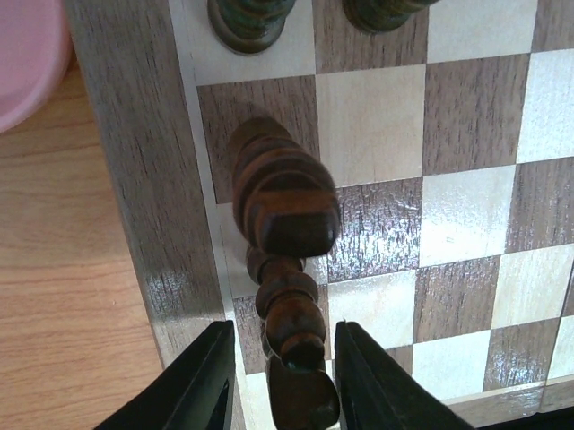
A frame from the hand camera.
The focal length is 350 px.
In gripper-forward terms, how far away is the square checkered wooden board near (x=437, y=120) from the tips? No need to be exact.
3 cm
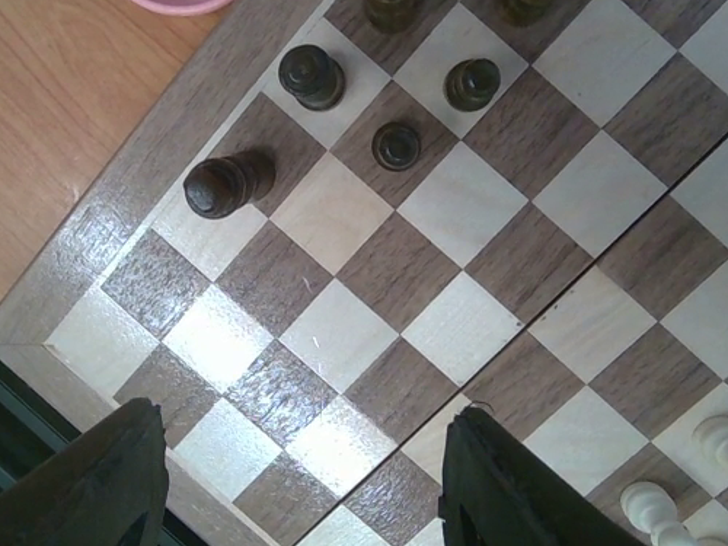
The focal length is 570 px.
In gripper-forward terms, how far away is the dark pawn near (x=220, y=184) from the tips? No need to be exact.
6 cm
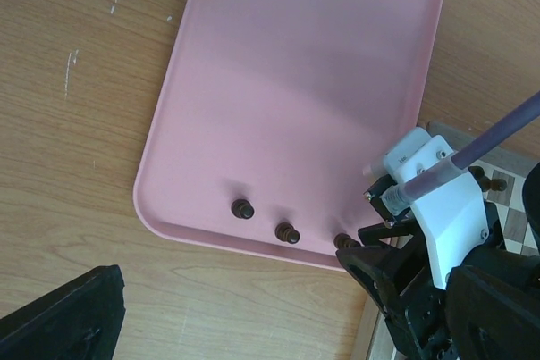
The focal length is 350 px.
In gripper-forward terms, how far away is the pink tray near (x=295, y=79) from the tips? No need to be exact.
23 cm
